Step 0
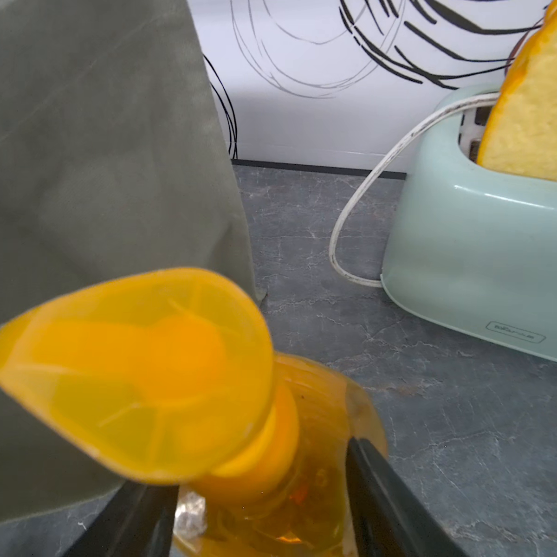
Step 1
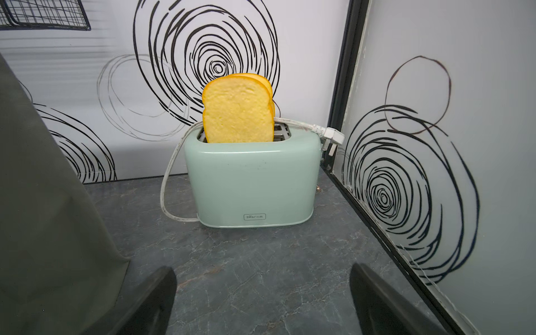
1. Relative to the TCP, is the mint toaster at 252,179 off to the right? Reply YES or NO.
NO
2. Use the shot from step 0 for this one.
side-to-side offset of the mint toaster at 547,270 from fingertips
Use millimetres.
187 to the right
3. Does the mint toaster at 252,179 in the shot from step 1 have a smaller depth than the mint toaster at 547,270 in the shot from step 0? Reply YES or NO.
NO
